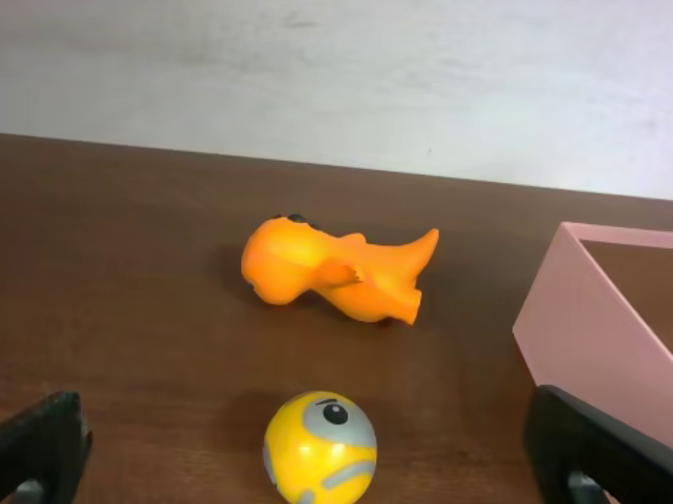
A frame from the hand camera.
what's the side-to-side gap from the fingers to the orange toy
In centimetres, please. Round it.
To line the gripper up with the orange toy, it needs to move 3 cm to the right.
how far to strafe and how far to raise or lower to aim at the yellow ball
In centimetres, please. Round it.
To face the yellow ball head-on, the hand should translate 0 cm to the right and 10 cm down.
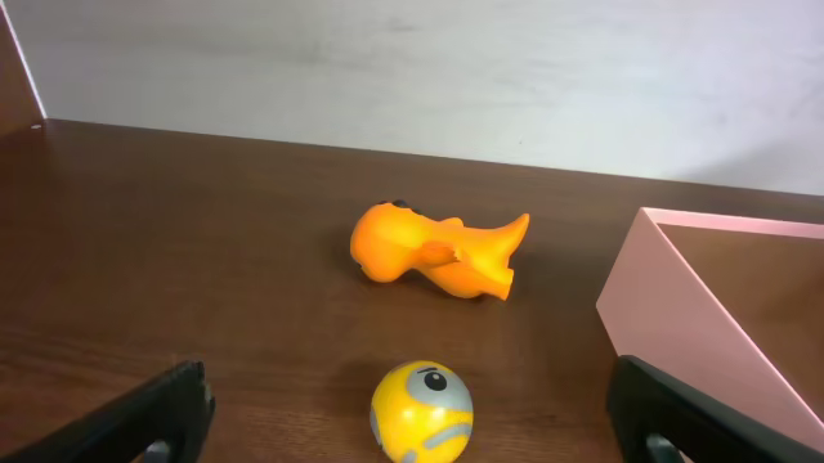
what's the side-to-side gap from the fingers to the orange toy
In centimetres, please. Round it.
To line the gripper up with the orange toy, it needs to move 3 cm to the right.
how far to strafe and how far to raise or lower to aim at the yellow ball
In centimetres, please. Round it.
To face the yellow ball head-on, the hand should translate 0 cm to the right and 10 cm down.
